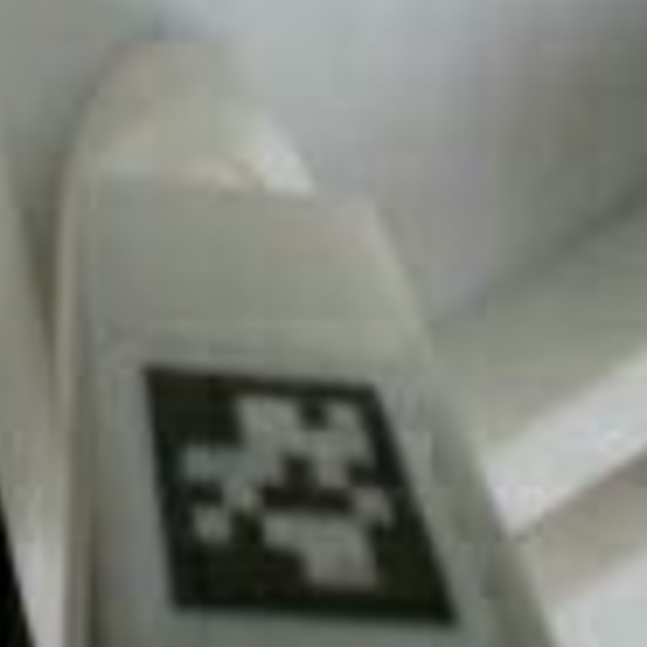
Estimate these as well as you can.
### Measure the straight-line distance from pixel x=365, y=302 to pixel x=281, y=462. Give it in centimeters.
2

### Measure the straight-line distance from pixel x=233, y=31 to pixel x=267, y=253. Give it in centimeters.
5

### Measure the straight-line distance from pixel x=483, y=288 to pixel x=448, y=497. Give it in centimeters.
7

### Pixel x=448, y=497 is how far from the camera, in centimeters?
9

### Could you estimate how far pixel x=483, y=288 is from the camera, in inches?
6

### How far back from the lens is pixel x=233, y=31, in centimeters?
15

